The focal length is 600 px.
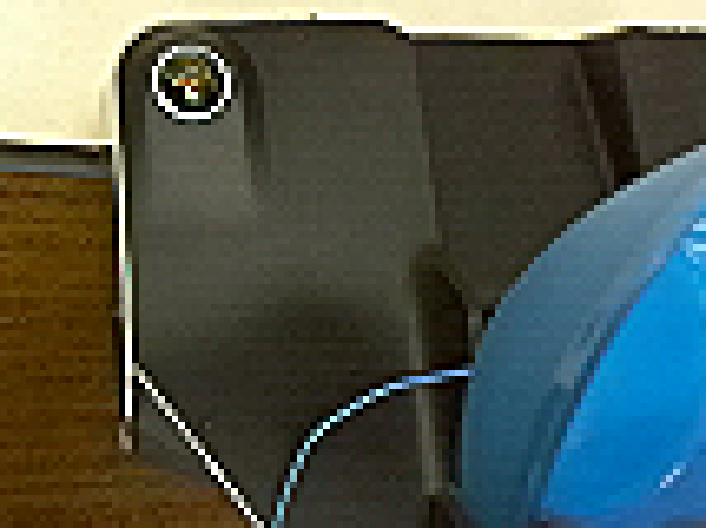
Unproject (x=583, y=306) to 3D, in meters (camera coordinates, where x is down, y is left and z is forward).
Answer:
(0.008, -0.046, 0.118)

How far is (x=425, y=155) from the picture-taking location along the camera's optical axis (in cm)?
46.0

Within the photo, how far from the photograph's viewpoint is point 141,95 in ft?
1.39

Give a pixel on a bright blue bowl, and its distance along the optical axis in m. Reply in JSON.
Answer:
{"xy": [702, 346], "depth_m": 0.175}

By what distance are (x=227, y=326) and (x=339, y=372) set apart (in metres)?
0.08

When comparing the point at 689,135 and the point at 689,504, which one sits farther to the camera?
the point at 689,135

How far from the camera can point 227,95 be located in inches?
17.03

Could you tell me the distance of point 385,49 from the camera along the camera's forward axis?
1.548 ft

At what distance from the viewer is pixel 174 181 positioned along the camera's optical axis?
16.63 inches

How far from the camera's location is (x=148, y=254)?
0.41 metres

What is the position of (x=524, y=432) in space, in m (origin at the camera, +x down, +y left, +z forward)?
(0.035, -0.036, 0.125)

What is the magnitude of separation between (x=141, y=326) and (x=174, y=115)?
0.15m

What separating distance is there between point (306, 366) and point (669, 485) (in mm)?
263

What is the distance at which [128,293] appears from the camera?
0.40 metres

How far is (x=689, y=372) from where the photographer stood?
175mm

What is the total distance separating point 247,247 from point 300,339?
0.07 meters

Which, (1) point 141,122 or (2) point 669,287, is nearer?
(2) point 669,287

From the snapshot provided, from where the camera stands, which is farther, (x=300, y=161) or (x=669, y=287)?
(x=300, y=161)
